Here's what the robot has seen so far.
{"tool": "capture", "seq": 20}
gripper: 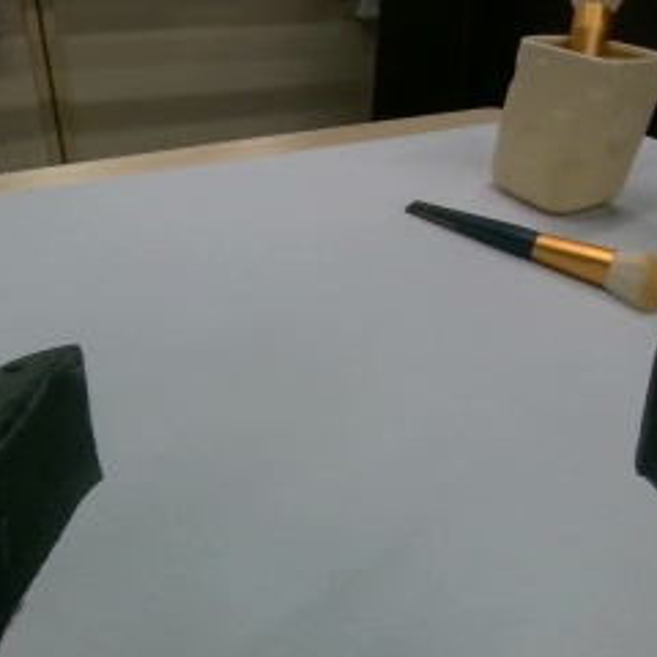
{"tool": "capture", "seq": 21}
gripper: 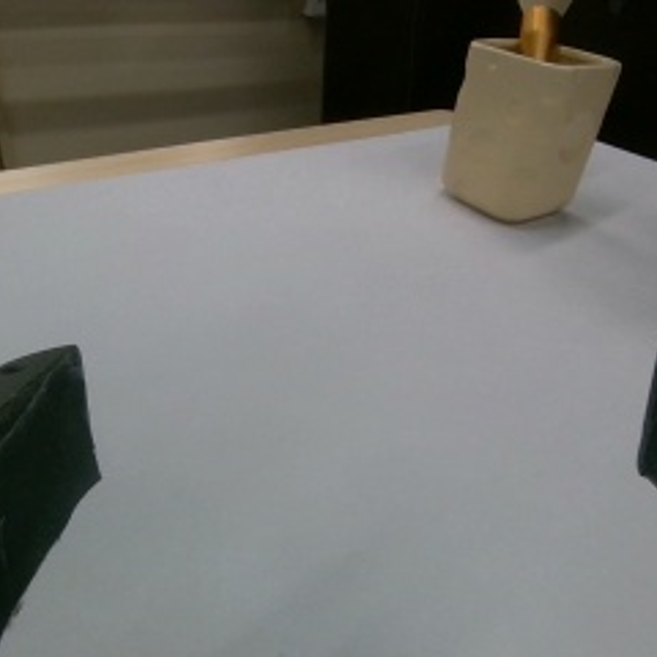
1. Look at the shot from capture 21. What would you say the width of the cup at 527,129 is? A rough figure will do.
roughly 4 inches
